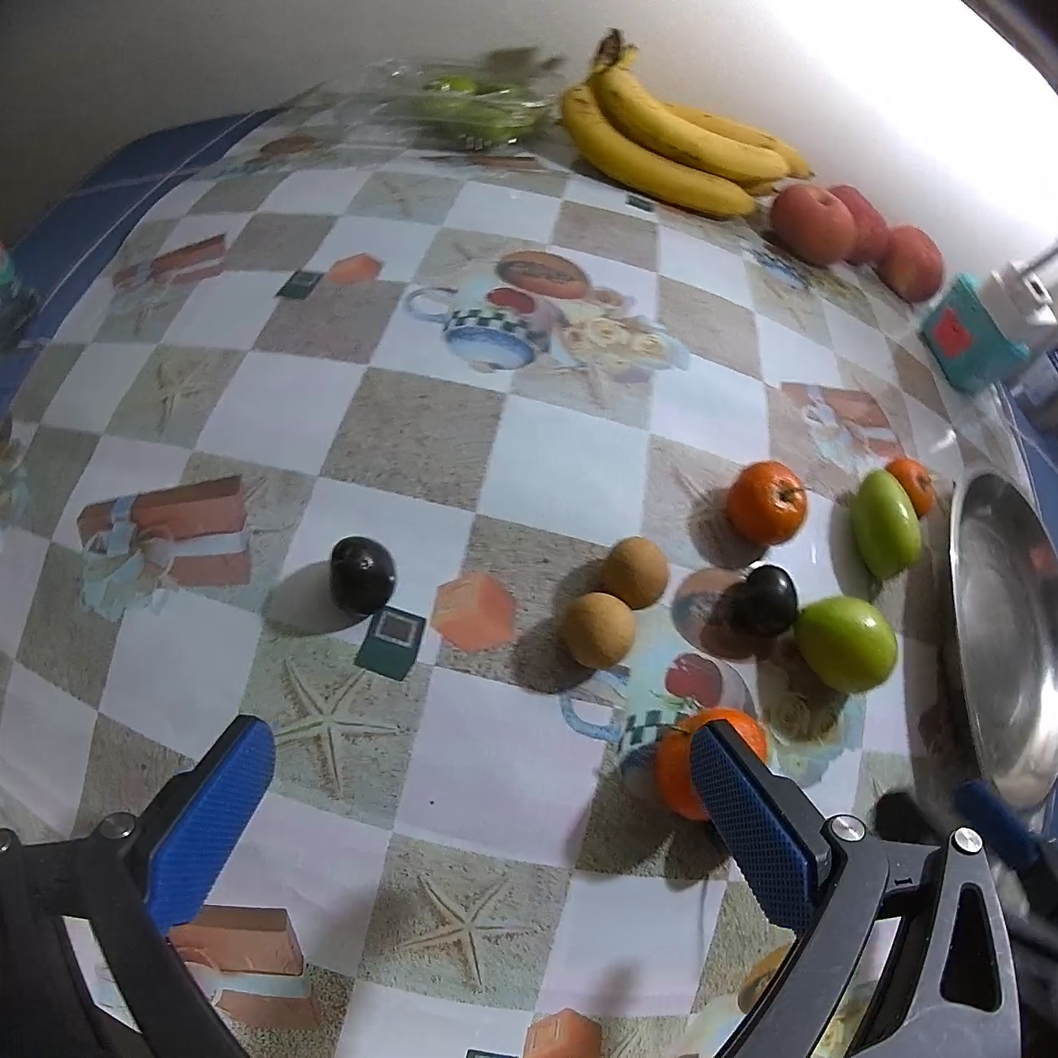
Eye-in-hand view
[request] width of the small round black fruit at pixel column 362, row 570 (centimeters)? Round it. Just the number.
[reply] 2
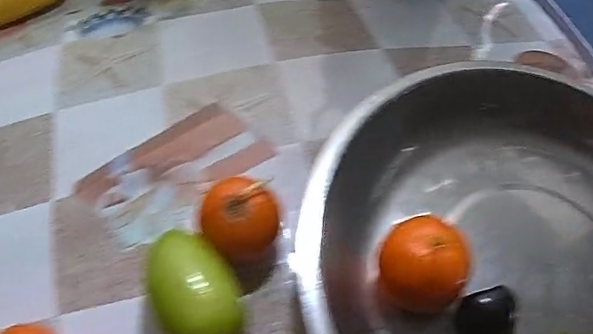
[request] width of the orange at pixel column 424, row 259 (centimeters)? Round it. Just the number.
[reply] 4
